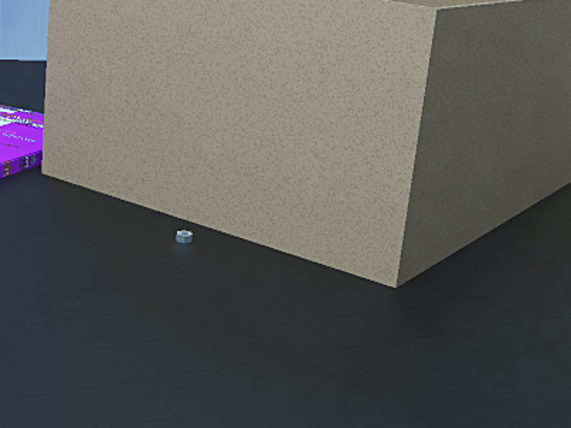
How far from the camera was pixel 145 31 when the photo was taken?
687mm

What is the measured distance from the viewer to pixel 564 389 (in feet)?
1.70

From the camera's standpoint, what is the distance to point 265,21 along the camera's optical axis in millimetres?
634

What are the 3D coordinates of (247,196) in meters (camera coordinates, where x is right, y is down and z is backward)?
(-0.025, -0.012, -0.670)

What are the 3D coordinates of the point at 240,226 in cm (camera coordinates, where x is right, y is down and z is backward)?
(-3.0, 0.8, -67.8)

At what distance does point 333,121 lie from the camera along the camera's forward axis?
2.043 ft

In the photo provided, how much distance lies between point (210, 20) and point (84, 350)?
0.25m

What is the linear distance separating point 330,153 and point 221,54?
10.0 centimetres

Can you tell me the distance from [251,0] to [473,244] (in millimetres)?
234

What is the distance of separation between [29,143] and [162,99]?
163 mm

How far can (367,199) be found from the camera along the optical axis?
622 mm

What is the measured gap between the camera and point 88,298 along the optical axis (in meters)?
0.56

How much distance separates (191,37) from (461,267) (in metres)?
0.23

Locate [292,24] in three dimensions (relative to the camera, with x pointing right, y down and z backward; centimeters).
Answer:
(0.4, -11.7, -62.4)

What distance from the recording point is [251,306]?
1.880 ft

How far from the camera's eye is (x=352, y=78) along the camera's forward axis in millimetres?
610

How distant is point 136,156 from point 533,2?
11.75 inches

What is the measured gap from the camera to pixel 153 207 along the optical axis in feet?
2.35
